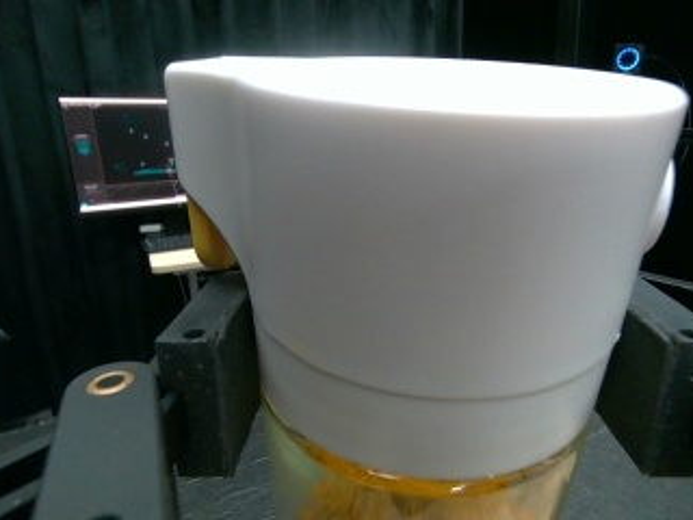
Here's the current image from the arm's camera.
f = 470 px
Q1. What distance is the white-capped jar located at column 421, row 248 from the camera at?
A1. 5cm or so.

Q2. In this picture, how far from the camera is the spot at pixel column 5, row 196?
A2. I'd estimate 156cm.

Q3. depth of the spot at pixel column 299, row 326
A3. The spot at pixel column 299, row 326 sits about 7cm away.

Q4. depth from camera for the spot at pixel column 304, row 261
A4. 6cm, roughly.

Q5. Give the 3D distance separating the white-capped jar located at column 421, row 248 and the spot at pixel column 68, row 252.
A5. roughly 188cm

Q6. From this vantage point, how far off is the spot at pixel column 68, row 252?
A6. I'd say 167cm.

